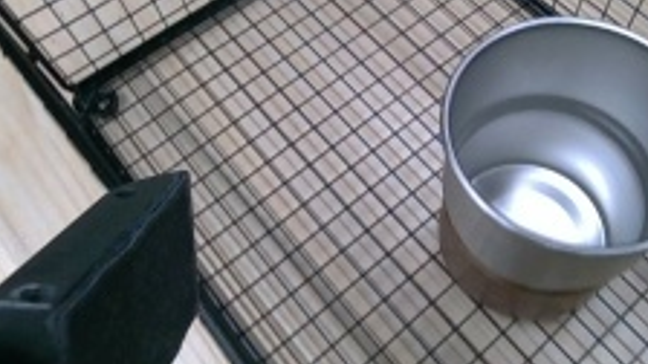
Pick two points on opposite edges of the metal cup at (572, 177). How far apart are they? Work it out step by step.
True size ≈ 7.8 cm
Opposite edges: (480, 48), (633, 261)
Size in pixels = √((633 − 480)² + (261 − 48)²) = 262 px
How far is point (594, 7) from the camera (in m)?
0.310
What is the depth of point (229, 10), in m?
0.314
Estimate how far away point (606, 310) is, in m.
0.241
